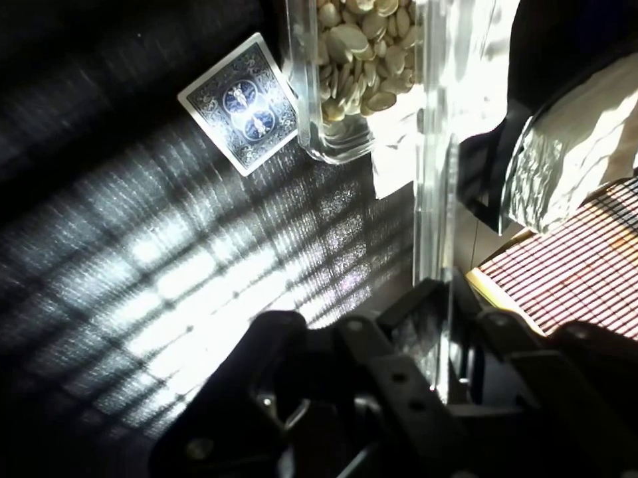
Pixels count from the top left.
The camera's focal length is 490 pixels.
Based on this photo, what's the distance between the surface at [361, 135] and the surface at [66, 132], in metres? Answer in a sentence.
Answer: Going straight from the surface at [361, 135] to the surface at [66, 132] covers 0.17 m.
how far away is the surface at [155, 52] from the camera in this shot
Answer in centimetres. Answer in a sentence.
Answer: The camera is separated from the surface at [155, 52] by 27 cm.
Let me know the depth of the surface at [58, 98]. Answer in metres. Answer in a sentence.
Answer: The surface at [58, 98] appears at a camera distance of 0.26 m.
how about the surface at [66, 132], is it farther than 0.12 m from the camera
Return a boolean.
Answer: True
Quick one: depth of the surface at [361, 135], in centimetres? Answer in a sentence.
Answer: The surface at [361, 135] is at a depth of 32 cm.
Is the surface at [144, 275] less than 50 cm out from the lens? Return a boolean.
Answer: True
